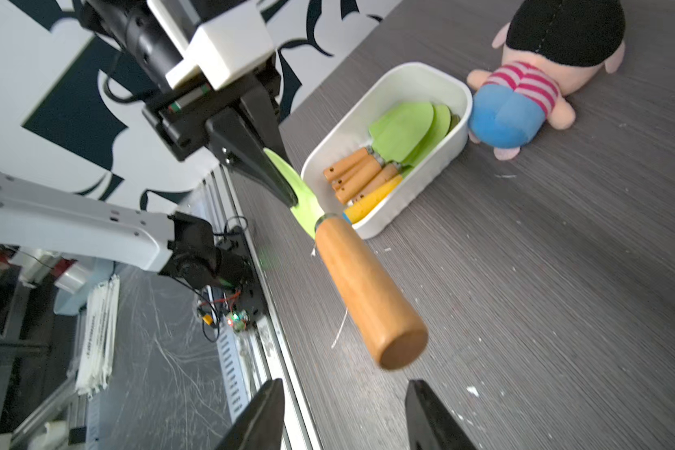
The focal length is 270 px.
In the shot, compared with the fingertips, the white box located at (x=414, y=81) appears higher.
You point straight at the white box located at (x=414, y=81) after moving 9.2 centimeters right and 10.0 centimeters up.
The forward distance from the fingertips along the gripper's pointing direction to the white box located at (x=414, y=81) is 40.6 centimeters.
